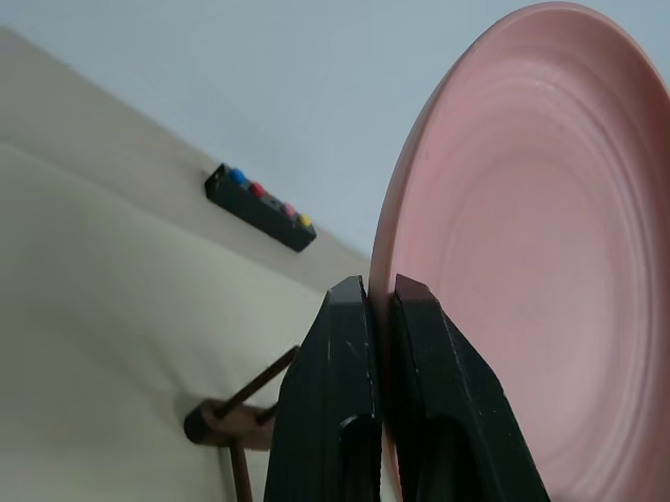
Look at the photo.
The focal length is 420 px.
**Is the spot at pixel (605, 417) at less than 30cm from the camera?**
yes

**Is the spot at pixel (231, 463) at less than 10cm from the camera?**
no

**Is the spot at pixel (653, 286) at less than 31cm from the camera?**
yes

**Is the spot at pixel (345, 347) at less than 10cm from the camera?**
yes

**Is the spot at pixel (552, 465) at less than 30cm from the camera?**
yes

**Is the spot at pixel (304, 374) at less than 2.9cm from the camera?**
no

